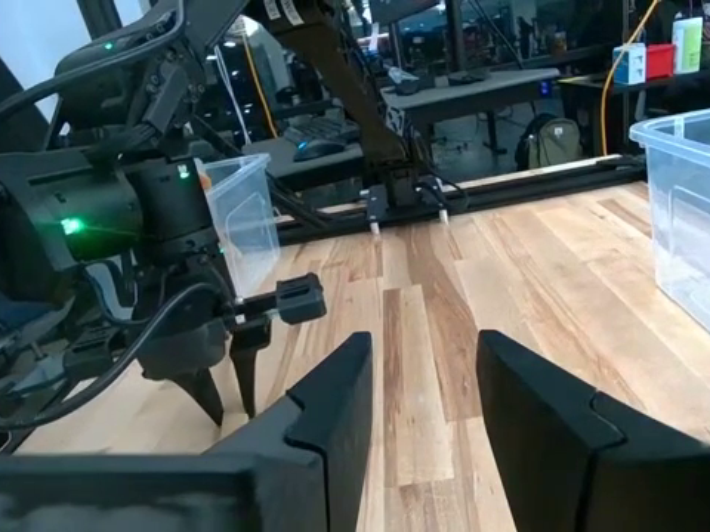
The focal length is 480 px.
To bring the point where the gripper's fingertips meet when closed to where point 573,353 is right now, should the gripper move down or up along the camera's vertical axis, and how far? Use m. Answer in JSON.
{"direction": "down", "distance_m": 0.052}

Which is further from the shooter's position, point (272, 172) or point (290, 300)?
point (272, 172)

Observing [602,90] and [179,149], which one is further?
[602,90]

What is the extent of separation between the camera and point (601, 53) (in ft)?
10.64

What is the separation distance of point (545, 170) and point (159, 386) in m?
0.69

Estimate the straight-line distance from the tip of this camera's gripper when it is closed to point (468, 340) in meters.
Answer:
0.33

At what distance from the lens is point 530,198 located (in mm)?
732

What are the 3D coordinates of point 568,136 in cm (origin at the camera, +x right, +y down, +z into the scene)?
(151.6, -91.8, 328.1)

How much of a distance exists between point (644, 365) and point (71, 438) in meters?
0.47

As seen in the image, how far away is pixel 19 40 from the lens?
3.36 meters

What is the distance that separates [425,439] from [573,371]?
127 mm

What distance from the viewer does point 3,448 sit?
0.41m

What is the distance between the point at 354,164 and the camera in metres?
1.08

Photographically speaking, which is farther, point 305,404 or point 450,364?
point 450,364

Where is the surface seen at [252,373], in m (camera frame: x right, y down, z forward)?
(-0.078, 0.082, 0.373)

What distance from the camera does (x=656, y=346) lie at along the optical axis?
355 mm

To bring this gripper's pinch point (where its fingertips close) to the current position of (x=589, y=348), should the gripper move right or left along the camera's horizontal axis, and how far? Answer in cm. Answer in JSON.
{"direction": "right", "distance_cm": 17.2}

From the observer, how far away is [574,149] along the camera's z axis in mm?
3309

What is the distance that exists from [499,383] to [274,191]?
68.4 cm

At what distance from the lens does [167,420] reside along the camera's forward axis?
412mm

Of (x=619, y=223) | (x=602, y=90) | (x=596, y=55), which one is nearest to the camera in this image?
(x=619, y=223)

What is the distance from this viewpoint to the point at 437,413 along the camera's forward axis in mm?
347

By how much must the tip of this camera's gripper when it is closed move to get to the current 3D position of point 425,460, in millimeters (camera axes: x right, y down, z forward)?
(28, 108, 200)

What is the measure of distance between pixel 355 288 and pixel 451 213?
9.91 inches

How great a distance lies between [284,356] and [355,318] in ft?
0.28

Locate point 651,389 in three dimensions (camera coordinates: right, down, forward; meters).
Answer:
(0.206, 0.086, 0.316)

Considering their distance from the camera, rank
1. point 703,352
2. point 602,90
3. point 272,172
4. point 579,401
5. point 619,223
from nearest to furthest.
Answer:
point 579,401
point 703,352
point 619,223
point 272,172
point 602,90
